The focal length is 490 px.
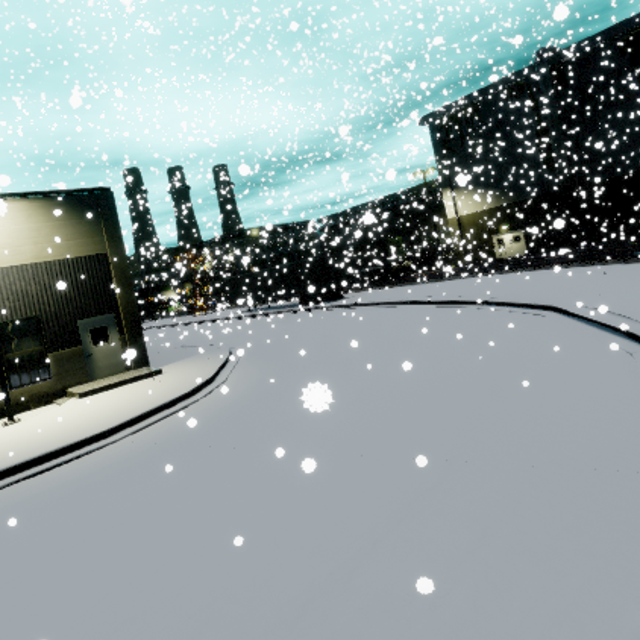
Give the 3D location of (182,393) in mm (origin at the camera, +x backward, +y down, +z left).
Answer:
(-14096, 2106, 4046)

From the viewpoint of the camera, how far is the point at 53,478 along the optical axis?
9.63m

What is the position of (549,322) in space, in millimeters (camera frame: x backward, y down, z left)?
(-15303, -6, -6825)

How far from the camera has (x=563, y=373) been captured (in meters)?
10.2

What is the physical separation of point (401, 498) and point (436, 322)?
13.8 meters

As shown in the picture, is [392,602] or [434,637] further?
[392,602]

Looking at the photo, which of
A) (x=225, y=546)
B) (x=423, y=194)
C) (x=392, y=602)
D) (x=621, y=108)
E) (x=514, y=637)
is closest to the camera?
(x=514, y=637)

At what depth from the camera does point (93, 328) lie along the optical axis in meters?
19.0

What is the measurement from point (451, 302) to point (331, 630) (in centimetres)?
2030

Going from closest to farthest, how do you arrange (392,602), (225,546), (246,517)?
(392,602) → (225,546) → (246,517)

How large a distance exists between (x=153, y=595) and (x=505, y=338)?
11.6m

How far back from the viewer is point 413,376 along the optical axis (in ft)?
39.8

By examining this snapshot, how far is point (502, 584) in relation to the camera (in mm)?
4617

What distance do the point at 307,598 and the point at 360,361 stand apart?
34.1ft

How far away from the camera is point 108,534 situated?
22.4 ft

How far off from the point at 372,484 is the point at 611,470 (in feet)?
9.34

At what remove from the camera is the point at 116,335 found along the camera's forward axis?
770 inches

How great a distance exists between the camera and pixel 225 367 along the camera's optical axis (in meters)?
18.3

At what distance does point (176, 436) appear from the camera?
11.0 m

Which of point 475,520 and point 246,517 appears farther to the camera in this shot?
point 246,517

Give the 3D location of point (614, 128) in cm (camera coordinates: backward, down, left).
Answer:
(-3818, -1487, -2248)

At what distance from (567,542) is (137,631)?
4.17 m

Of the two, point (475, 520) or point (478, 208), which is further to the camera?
point (478, 208)
